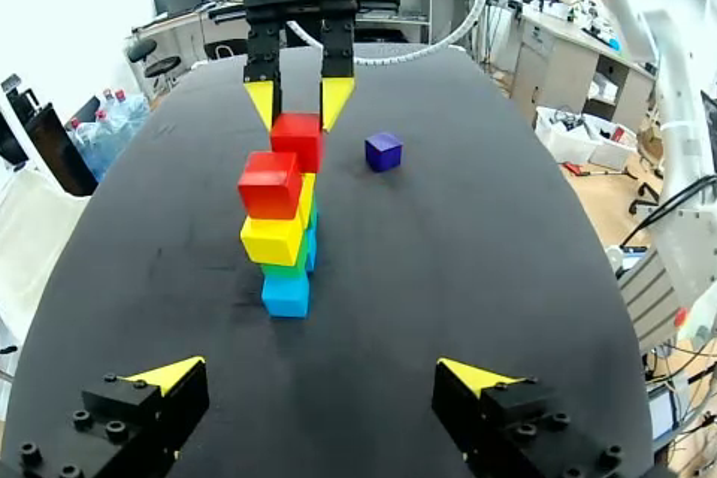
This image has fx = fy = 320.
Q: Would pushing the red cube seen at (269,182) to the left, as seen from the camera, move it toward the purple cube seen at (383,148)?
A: no
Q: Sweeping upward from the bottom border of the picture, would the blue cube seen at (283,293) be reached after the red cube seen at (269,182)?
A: no
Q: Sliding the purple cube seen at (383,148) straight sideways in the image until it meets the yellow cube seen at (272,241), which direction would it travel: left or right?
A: left
